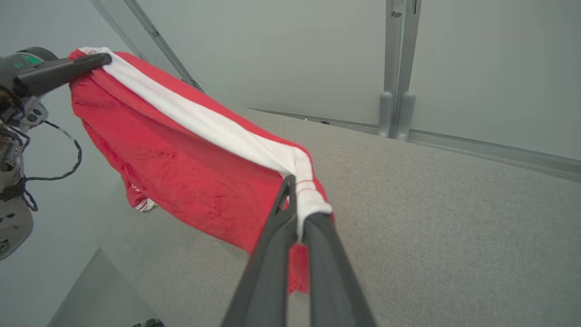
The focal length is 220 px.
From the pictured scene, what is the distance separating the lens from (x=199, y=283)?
1.264ft

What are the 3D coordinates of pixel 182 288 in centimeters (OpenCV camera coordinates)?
(-18.8, 22.1, 38.8)

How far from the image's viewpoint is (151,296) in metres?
0.39

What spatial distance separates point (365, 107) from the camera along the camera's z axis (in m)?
0.75

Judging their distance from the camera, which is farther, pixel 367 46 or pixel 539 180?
pixel 367 46

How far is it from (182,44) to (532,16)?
3.424 feet

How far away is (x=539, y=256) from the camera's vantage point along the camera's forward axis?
0.932ft

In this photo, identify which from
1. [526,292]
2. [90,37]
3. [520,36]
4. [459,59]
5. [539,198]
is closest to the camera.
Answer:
[526,292]

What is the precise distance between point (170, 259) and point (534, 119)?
87.0 cm

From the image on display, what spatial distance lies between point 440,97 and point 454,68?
0.09 meters

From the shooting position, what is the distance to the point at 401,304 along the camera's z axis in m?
0.29

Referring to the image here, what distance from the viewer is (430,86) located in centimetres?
58.4

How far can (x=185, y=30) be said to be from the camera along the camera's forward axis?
32.81 inches

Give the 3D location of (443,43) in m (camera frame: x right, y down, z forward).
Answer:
(0.346, -0.268, 0.492)

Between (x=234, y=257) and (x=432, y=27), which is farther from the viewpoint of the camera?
(x=432, y=27)

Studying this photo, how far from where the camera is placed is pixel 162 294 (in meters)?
0.39

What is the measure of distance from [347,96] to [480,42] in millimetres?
361

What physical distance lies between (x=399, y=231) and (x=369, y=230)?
0.147 feet

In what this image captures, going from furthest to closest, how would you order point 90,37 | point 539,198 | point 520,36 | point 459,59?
point 90,37 → point 459,59 → point 520,36 → point 539,198

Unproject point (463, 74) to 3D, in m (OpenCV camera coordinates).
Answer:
(0.412, -0.211, 0.520)

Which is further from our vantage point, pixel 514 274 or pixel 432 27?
pixel 432 27

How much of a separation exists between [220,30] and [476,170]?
0.82 m

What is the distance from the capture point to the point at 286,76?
79.5 cm
